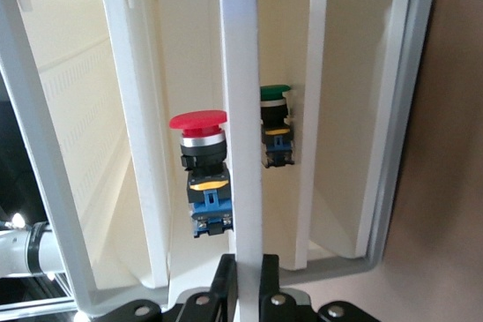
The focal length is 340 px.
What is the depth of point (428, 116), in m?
0.271
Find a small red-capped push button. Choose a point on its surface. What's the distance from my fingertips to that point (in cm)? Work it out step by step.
Where the fingertips would meet: at (249, 286), depth ~ 16.4 cm
Small red-capped push button: at (198, 123), depth ~ 21.3 cm
Ahead = object depth - fingertip depth = 21.3 - 16.4 = 4.9 cm
Right of the fingertips ~ -3.4 cm
Down from the fingertips ~ -8.4 cm
Total distance = sqrt(ahead**2 + right**2 + down**2) = sqrt(4.9**2 + (-3.4)**2 + (-8.4)**2) = 10.3 cm
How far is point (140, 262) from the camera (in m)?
0.335
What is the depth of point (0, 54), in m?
0.207
